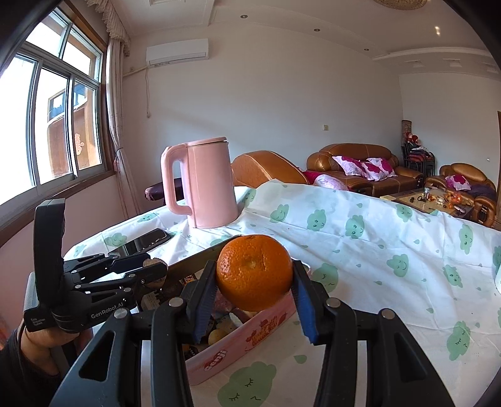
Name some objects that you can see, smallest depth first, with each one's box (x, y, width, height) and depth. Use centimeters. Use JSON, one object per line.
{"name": "pink box", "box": [186, 291, 110, 95], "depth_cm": 13.4}
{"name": "pink electric kettle", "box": [161, 137, 77, 91], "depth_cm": 44.0}
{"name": "pink floral pillow", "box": [313, 174, 36, 17], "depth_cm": 140.8}
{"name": "brown leather sofa", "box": [231, 151, 78, 37], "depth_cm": 147.7}
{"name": "pink floral pillow", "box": [333, 156, 34, 22], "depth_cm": 220.0}
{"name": "pink floral pillow", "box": [361, 162, 26, 19], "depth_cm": 223.8}
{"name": "brown leather sofa", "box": [307, 143, 116, 54], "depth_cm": 232.5}
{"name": "pink floral pillow", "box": [367, 158, 30, 19], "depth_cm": 245.2}

